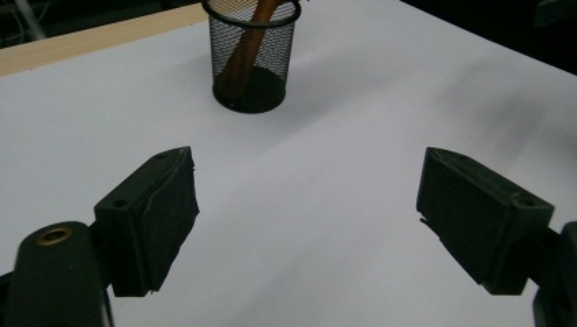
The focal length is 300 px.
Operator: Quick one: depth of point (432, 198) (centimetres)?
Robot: about 9.4 cm
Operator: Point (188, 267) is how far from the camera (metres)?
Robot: about 0.207 m
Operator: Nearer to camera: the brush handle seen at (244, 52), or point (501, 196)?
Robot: point (501, 196)
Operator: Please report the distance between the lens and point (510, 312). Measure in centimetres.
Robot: about 21.3 cm
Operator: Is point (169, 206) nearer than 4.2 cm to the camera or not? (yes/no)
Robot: no
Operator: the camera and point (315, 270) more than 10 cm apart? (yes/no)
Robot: yes
